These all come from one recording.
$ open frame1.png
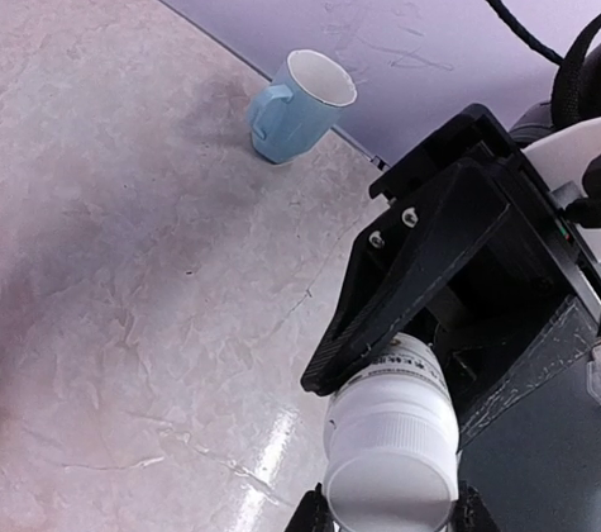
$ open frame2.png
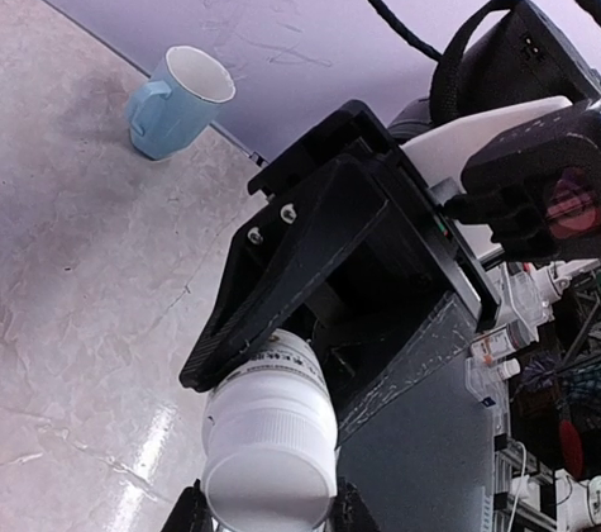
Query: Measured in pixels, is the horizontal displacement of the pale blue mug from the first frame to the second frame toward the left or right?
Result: left
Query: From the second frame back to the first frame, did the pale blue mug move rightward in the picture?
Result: yes
